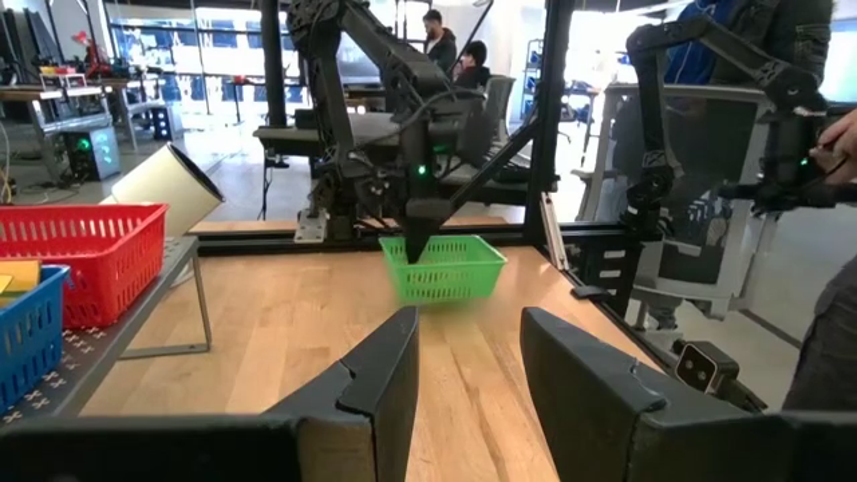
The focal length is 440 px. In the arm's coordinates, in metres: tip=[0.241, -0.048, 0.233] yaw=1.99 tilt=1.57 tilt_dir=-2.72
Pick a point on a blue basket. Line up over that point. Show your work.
Blue basket: pixel (31, 316)
Where the gripper would land: below the picture
Offset right in the picture ≈ -0.226 m
Offset up in the picture ≈ 0.108 m
Picture right, in the arm's axes = (cos(yaw), sin(yaw)) = (cos(1.99), sin(1.99)) = (-0.407, 0.913)
Picture up, in the arm's axes = (-sin(yaw), cos(yaw)) = (-0.913, -0.407)
Move = offset right · picture right + offset up · picture up = -0.226 · (-0.407, 0.913) + 0.108 · (-0.913, -0.407) = (-0.007, -0.250) m
Goal = tip + move = (0.241, -0.048) + (-0.007, -0.250) = (0.234, -0.298) m
Length of the move = √((-0.007)² + (-0.250)²) = 0.250 m
Lined up already (within 0.02 m)? 0.250 ≥ 0.02, so no
